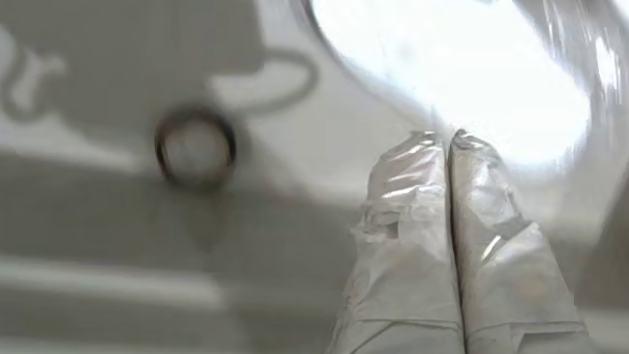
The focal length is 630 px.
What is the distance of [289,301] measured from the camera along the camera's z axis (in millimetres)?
414

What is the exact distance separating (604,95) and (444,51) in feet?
0.55

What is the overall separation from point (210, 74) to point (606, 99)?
0.33 m

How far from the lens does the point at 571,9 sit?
461 mm

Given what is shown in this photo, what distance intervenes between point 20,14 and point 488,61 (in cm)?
33.7

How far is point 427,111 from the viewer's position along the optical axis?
0.50 m

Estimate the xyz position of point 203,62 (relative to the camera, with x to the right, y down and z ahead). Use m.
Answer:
(-0.082, -0.087, 0.493)

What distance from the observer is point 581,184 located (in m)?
0.56

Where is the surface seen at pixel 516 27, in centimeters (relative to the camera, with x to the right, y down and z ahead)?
(14.9, -11.0, 44.9)

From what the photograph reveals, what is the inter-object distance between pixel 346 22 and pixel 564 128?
0.659 feet

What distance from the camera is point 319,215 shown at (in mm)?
519

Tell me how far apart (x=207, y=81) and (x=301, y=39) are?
0.08 m

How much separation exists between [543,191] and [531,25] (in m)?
0.17

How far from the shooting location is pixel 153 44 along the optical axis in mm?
485

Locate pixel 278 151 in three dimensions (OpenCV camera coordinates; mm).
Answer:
(-28, -21, 531)

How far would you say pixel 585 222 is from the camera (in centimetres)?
58.0

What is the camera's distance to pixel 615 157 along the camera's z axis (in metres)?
0.55

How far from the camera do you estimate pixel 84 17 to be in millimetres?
474
